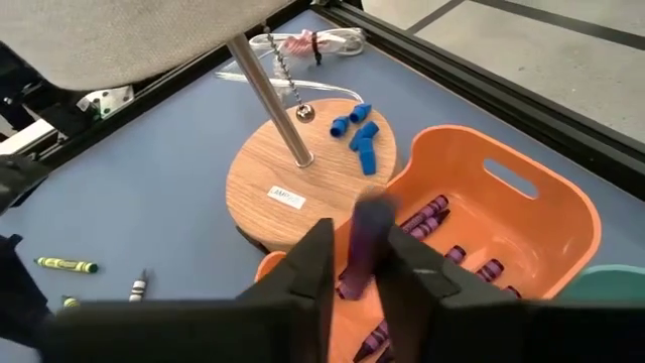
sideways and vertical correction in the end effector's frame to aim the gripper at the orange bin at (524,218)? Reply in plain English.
It's 0.105m right and 0.030m down.

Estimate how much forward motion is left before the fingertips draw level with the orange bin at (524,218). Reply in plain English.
0.070m or so.

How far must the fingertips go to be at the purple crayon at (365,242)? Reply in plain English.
About 0.020m.

